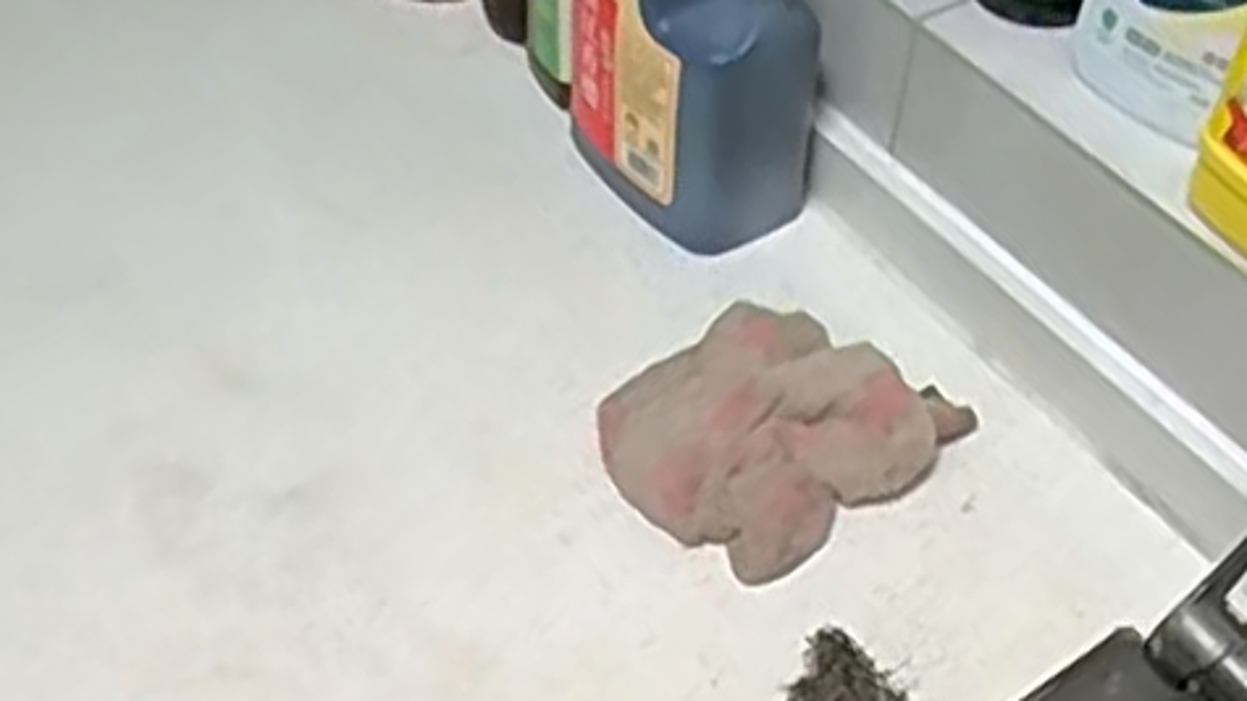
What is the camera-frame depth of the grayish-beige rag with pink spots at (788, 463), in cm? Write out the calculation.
Edge pixels: (643, 519), (881, 351)
Real size across the view ≈ 14.0 cm
Size in pixels = sqrt((881 - 643)^2 + (519 - 351)^2) = 291 px
Focal length ≈ 1550 px
Depth = focal length * real size / size in pixels = 1550 * 14.0 / 291 = 74.6 cm
